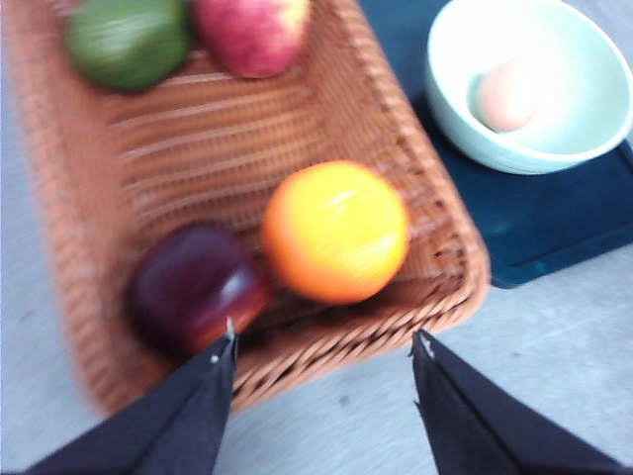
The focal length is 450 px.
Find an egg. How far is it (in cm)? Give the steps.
Location: (510, 89)
Edge pixels: (509, 59), (509, 131)
Size in the image = 131 - 59 = 72 px
Real size ~ 5.4 cm
Distance = focal length * real size / size in the image = 450 * 5.4 / 72 = 33.8 cm
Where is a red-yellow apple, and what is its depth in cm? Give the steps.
Location: (253, 37)
Edge pixels: (202, 39), (302, 39)
Size in the image = 302 - 202 = 100 px
Real size ~ 6.2 cm
Distance = focal length * real size / size in the image = 450 * 6.2 / 100 = 27.9 cm
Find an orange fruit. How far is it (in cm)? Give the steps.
Location: (334, 228)
Edge pixels: (272, 265), (401, 200)
Size in the image = sqrt((401 - 272)**2 + (265 - 200)**2) = 144 px
Real size ~ 7.4 cm
Distance = focal length * real size / size in the image = 450 * 7.4 / 144 = 23.1 cm
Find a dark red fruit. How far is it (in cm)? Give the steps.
Location: (196, 279)
Edge pixels: (134, 325), (247, 256)
Size in the image = sqrt((247 - 134)**2 + (325 - 256)**2) = 132 px
Real size ~ 6.0 cm
Distance = focal length * real size / size in the image = 450 * 6.0 / 132 = 20.5 cm
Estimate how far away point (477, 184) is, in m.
0.322
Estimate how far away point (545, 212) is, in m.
0.320
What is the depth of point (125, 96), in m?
0.293
